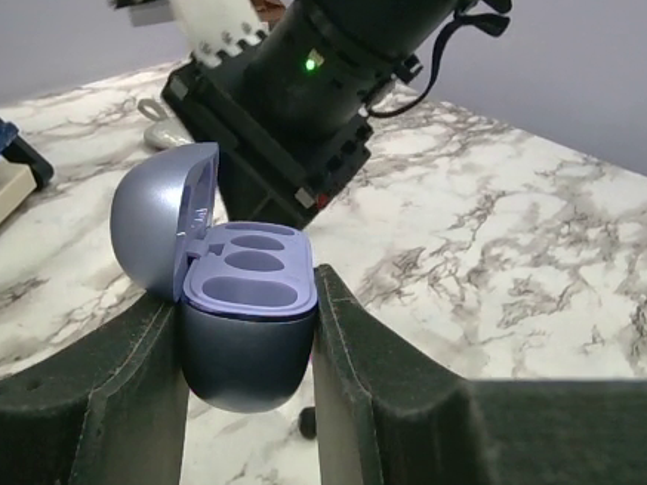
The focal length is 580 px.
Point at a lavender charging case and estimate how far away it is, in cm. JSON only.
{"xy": [239, 277], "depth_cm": 11.8}
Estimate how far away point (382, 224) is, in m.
0.53
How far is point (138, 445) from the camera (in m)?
0.09
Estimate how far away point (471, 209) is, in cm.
55.4
